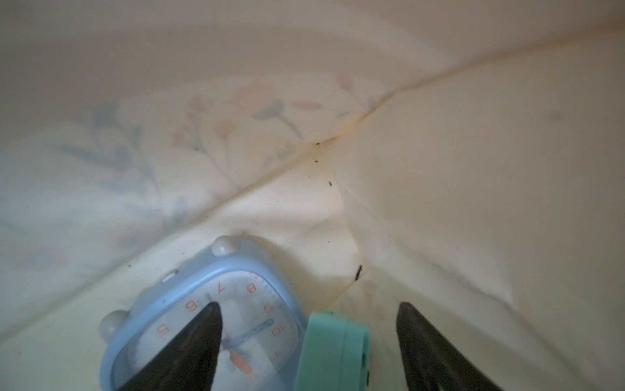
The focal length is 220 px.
Input: Can you measure the spot at pixel 138,375 to the spot at pixel 422,324?
(a) 773 millimetres (b) 182 millimetres (c) 376 millimetres (d) 89 millimetres
Output: (d)
Input: Can you measure the spot at pixel 429,356 to the spot at pixel 338,268?
(a) 141 millimetres (b) 273 millimetres
Output: (a)
Input: Can you measure the spot at pixel 159,354 to the spot at pixel 334,275?
(a) 65 millimetres (b) 159 millimetres (c) 102 millimetres
Output: (b)
Input: What's the additional depth of the spot at pixel 334,275 compared with the spot at pixel 138,375?
(a) 148 millimetres (b) 83 millimetres
Output: (a)
Input: The spot at pixel 434,334 is how far from the camera?
(a) 106 millimetres (b) 37 millimetres (c) 52 millimetres (d) 74 millimetres
Output: (d)
